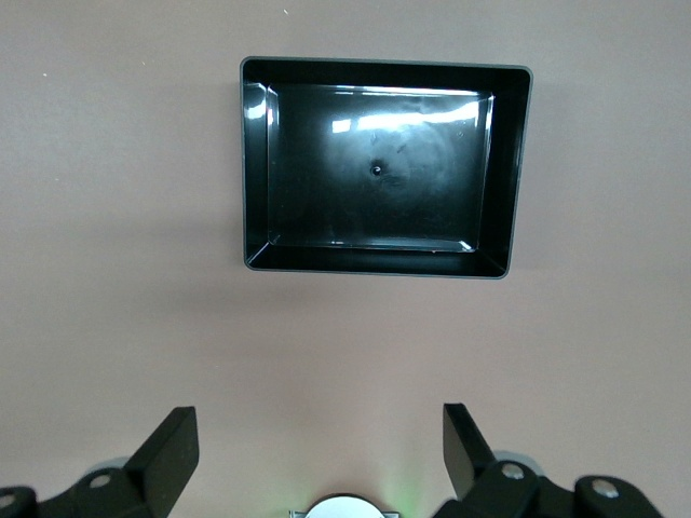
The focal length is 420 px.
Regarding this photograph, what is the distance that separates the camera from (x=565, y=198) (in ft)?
1.874

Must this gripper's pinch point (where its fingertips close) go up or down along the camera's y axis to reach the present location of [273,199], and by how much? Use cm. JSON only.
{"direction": "up", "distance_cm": 14.6}

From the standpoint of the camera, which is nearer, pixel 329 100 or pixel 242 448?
pixel 329 100

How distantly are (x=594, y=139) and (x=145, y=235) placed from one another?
2.086ft

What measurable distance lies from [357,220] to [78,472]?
2.093 ft

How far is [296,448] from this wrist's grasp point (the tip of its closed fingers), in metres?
0.574

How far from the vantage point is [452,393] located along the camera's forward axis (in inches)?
25.39

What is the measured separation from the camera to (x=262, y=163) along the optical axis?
54.7cm

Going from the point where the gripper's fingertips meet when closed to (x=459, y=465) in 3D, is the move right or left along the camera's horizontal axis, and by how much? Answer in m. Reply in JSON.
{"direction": "right", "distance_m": 0.044}

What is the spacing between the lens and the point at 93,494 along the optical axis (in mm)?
98

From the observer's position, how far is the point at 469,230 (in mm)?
586

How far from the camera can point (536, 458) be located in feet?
2.192

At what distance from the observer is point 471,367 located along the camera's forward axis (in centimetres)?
63.4

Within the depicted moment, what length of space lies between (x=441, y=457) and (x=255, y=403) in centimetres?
31.1

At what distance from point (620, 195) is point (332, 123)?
40.6 centimetres

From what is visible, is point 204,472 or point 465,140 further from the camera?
point 204,472

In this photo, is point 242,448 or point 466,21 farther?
point 242,448

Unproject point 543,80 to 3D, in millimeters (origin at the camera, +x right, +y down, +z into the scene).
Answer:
(253, -234, 537)

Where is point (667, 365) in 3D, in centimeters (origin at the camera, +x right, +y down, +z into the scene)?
(48.2, 15.8, 62.5)

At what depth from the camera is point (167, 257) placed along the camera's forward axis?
608 millimetres

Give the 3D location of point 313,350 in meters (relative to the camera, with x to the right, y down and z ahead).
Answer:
(-0.053, 0.136, 0.636)

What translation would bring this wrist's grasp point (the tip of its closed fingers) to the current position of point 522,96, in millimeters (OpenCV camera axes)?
(209, -247, 309)

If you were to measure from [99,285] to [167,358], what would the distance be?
0.149 metres

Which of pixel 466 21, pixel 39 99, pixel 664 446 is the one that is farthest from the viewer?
pixel 664 446

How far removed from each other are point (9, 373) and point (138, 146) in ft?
1.418

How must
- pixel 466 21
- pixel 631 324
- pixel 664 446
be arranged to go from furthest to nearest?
pixel 664 446
pixel 631 324
pixel 466 21

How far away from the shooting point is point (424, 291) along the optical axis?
0.609 metres
